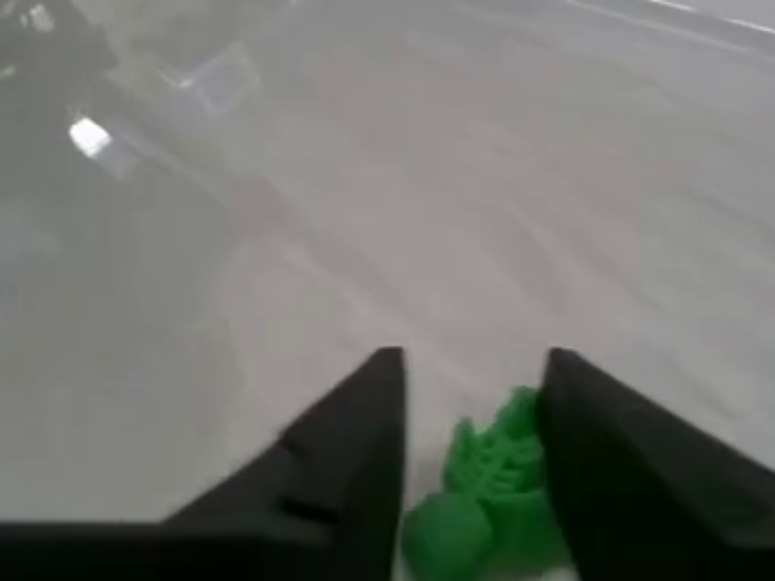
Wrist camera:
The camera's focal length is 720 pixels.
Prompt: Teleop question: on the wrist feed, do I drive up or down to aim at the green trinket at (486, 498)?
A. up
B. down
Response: B.

